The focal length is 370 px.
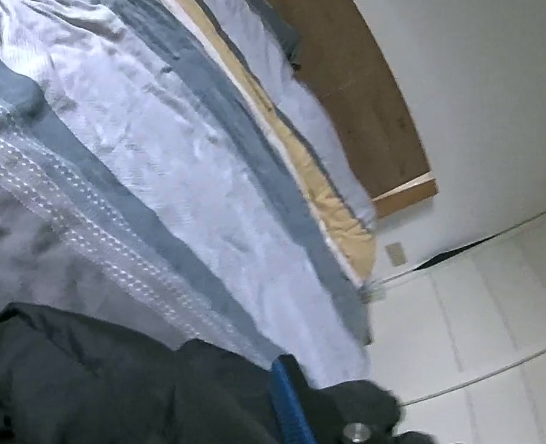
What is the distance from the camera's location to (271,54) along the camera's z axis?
1.164 meters

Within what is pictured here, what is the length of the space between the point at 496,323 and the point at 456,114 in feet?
3.265

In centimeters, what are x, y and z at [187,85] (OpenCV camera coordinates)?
(-14.3, -24.8, 61.7)

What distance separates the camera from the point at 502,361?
138.1 cm

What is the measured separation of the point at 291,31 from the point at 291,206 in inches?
30.80

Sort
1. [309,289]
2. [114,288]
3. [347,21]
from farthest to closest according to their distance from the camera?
[347,21] > [309,289] > [114,288]

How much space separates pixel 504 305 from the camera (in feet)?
5.191

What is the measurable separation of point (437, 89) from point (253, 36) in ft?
2.897

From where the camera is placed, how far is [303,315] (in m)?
0.664

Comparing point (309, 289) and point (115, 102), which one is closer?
point (115, 102)

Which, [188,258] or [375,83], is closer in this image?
[188,258]

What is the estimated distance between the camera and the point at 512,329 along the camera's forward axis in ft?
4.797

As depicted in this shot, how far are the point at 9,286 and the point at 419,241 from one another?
204.9 cm

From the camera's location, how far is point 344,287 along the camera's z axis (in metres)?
1.145

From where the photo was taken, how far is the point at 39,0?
324 mm

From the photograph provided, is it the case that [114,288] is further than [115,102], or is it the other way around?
[115,102]

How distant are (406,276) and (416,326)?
369mm

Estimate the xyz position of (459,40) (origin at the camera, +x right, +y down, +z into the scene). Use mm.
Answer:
(858, -808, 1341)

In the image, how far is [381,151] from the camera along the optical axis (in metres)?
1.616

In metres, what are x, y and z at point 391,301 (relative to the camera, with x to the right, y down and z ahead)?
(0.699, 0.431, 2.021)

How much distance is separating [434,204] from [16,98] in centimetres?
190.8

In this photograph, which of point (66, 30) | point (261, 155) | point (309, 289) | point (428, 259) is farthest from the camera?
point (428, 259)

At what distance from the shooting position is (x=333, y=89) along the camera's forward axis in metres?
1.464
